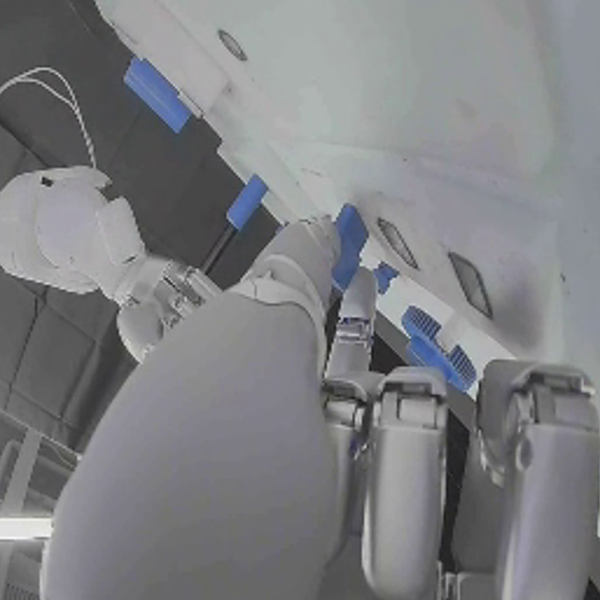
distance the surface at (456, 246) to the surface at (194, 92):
5.6 in.
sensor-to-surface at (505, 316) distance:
3.3 in.
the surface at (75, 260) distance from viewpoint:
9.8 in.
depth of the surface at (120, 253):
9.4 in.
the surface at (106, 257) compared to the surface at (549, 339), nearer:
The surface at (549, 339).
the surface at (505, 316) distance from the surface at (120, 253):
10.5 in.
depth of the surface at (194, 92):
5.9 in.
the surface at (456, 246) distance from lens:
3.2 in.
